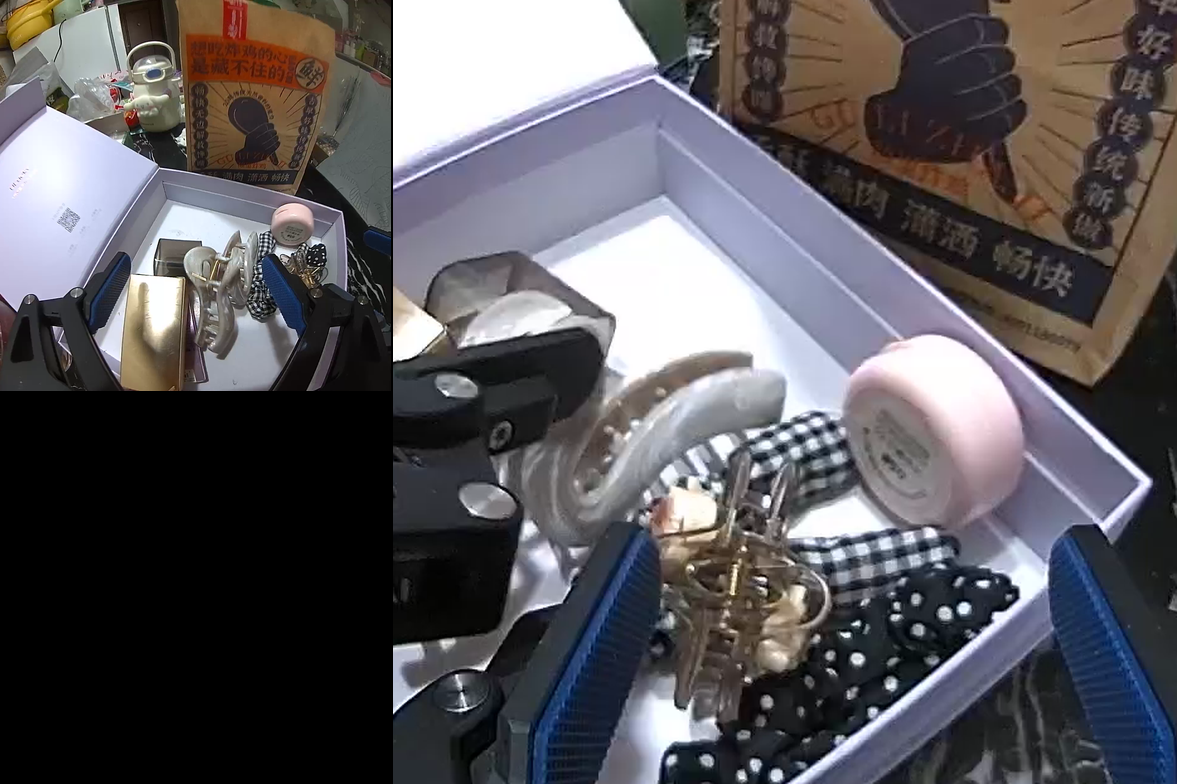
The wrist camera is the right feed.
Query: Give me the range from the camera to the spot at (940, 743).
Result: Its depth is about 17.9 centimetres.
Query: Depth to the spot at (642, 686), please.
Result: Depth: 18.8 centimetres.
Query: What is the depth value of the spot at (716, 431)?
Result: I'd estimate 20.4 centimetres.
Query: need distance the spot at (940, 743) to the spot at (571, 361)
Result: Somewhere around 12.8 centimetres.
